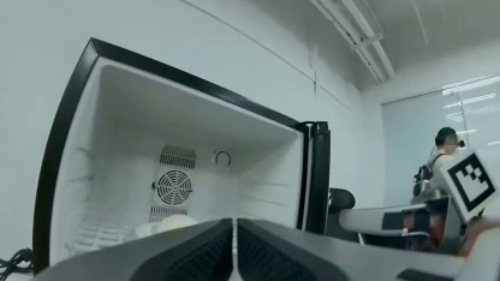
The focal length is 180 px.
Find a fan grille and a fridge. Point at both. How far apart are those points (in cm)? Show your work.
Fan grille: at (174, 187), depth ≈ 39.2 cm
Fridge: at (148, 142), depth ≈ 38.8 cm
Offset across the image ≈ 12.0 cm
Depth offset = 39.2 − 38.8 = 0.4 cm
Distance = √(offset across the image² + depth offset²) = √(12.0² + 0.4²) = 12.0 cm
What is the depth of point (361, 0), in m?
1.611
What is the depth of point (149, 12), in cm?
85.0
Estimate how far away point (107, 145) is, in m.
0.335
